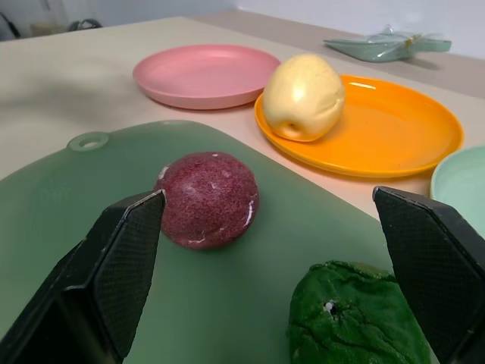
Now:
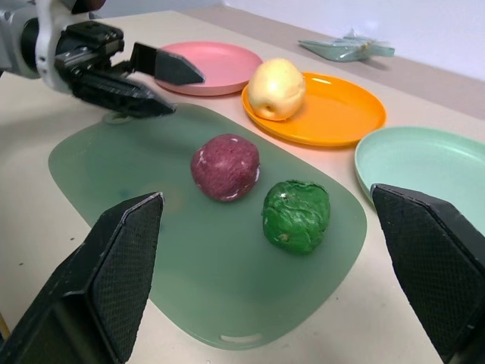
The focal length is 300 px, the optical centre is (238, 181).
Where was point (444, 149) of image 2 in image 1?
out of view
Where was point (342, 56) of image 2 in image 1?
[380, 55]
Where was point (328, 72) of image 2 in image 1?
[365, 75]
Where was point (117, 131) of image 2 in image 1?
[81, 163]
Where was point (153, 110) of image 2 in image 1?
moved
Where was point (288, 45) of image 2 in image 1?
[311, 45]
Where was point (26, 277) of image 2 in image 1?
out of view
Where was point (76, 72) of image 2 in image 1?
out of view
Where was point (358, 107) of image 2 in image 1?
[415, 119]
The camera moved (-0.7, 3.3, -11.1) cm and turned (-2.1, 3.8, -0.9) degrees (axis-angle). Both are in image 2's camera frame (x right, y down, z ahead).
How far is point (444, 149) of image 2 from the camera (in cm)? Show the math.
Match in image 1: out of view, so can't triangulate
Depth ≈ 35.9 cm
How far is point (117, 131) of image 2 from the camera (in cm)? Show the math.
Match in image 1: (81, 163)
Lens distortion: small
Without the rotation = (81, 163) rotated by (2.1, -3.8, 0.9) degrees = (55, 148)
Parallax in x = 55 - 117 = -62 px
Pixels from centre = 55 - 238 = -183 px
Depth = (focal length · move right - pixels from centre · move ahead) / parallax = (300 · (-0.7) - (-183) · (-11.1)) / (-62) = (-210 - 2031.3) / (-62) = -2241.3 / (-62) = 36.2 cm
